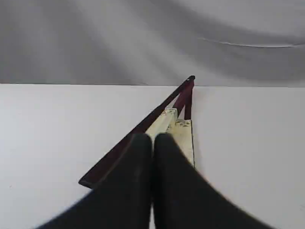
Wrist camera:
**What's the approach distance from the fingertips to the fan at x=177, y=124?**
39.4 cm.

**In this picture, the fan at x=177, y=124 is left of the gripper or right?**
Right.

